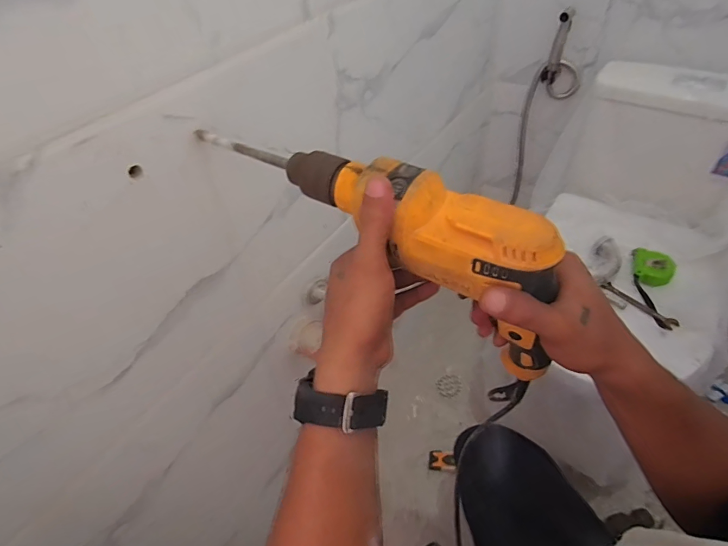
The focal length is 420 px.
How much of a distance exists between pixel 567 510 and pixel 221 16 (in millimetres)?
779

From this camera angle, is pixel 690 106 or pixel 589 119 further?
pixel 589 119

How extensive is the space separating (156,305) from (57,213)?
137 millimetres

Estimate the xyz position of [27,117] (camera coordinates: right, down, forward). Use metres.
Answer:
(-0.236, -0.110, 0.320)

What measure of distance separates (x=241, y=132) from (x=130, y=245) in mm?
158

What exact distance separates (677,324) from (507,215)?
561mm

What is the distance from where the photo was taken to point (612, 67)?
0.791 metres

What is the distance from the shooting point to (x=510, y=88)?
961 mm

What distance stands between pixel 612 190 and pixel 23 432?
0.980 meters

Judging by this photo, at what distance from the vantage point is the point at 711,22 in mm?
729

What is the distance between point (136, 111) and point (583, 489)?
1.023m

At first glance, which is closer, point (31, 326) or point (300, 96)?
point (31, 326)

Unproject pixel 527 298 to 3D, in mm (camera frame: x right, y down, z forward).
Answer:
(112, 17, 279)

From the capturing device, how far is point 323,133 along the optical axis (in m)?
0.573

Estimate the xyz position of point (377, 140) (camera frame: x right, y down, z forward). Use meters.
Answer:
(0.023, -0.208, 0.664)

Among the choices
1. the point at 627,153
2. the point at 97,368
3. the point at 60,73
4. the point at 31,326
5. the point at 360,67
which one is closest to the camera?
the point at 60,73

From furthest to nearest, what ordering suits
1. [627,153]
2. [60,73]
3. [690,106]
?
[627,153] → [690,106] → [60,73]

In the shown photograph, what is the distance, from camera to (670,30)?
28.62 inches

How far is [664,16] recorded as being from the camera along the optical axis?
727 mm

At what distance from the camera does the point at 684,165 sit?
28.89 inches

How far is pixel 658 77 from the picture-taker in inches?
29.33

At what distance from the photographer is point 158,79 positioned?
384mm

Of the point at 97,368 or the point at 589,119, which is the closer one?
the point at 97,368
